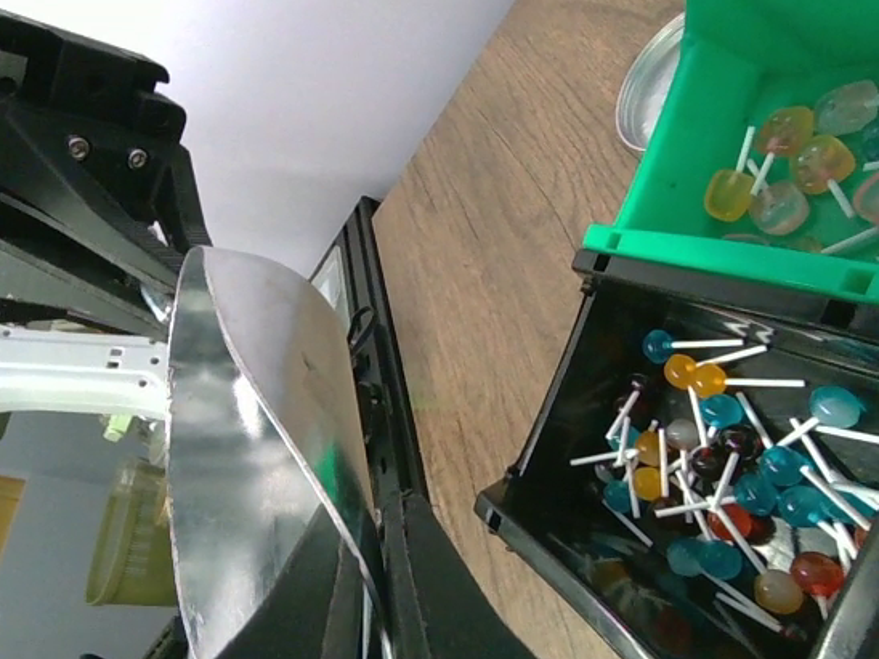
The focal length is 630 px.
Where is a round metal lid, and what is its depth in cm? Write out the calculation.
Pixel: (648, 79)
Opposite edges: (625, 141), (669, 22)
Apparent size = √((669 - 625)² + (141 - 22)²) = 127 px
True size ≈ 7.1 cm
Depth = focal length · true size / apparent size = 630 · 7.1 / 127 = 35.2 cm
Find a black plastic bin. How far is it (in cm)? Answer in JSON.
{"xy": [660, 618], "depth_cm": 20.4}
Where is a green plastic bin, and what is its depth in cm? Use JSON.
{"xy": [785, 4], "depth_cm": 23.7}
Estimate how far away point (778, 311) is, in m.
0.175
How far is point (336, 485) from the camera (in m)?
0.081
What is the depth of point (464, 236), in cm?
50.3
